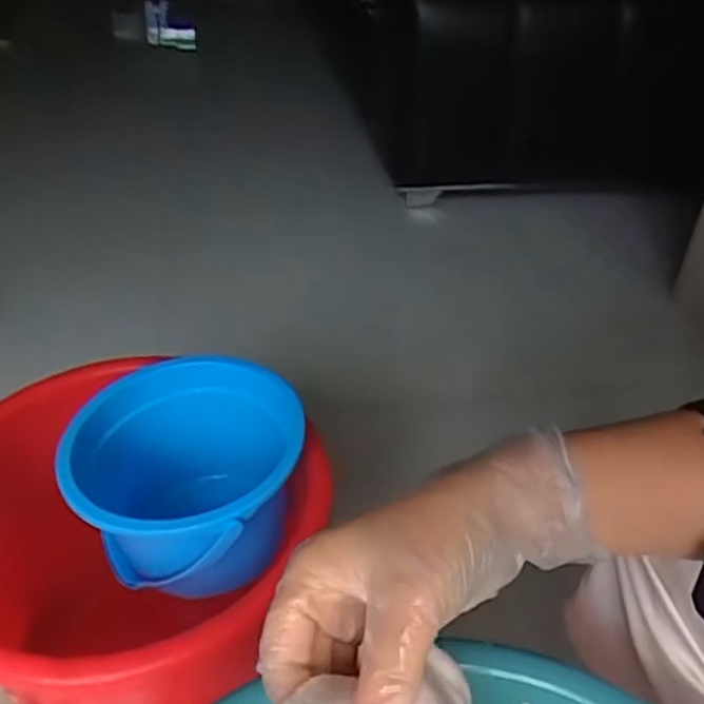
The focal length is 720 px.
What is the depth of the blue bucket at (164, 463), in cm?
66.2
